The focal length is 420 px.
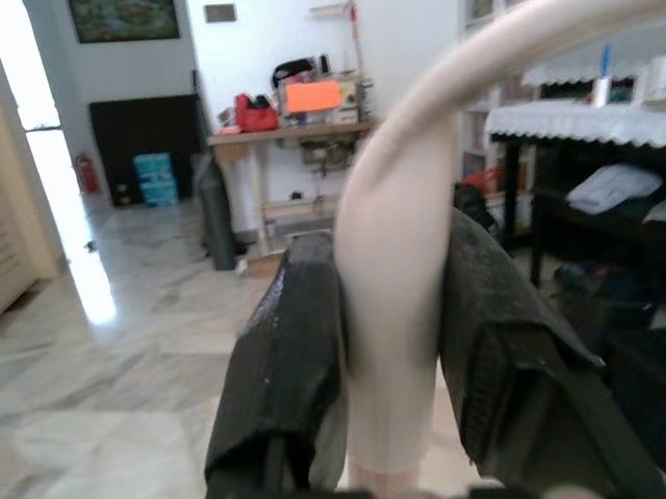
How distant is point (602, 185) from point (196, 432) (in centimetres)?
139.2

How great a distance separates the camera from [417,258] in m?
0.071

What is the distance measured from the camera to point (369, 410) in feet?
0.295

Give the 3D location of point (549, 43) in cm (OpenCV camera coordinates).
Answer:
(4.2, -3.9, 8.3)

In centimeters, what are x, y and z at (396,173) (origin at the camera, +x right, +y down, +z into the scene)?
(1.0, -1.1, 6.4)

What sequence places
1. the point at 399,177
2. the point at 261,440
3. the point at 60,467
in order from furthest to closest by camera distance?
the point at 60,467 > the point at 261,440 > the point at 399,177

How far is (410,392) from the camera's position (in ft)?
0.285

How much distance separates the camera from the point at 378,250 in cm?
7.0

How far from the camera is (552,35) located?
82 millimetres

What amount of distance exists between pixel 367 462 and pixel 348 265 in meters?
0.052

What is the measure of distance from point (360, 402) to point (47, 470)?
1.289 metres

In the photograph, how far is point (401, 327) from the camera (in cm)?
7.7

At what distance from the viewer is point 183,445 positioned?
107.4 centimetres

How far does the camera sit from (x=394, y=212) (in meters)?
0.067

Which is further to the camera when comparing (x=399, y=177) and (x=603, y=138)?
(x=603, y=138)

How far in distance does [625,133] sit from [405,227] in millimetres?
1520

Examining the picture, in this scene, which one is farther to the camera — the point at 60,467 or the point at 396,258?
the point at 60,467

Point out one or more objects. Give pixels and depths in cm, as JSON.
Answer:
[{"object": "dustpan handle", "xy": [401, 301], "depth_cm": 7.5}]
